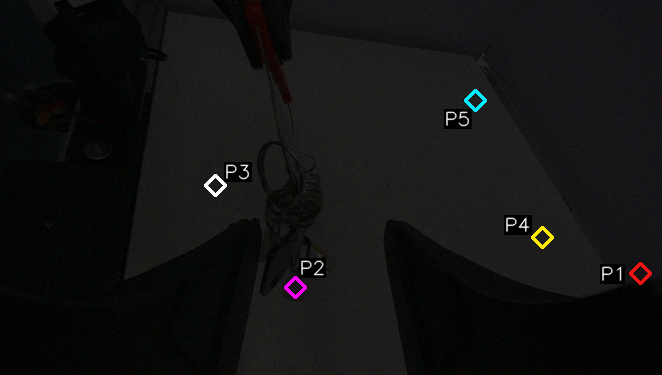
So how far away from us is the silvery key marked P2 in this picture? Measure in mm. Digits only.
395
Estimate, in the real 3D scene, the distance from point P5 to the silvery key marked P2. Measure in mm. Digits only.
587
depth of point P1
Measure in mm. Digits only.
546
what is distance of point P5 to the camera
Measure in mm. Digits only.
742
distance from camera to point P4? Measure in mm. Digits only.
557
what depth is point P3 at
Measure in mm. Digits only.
445
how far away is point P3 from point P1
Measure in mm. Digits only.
681
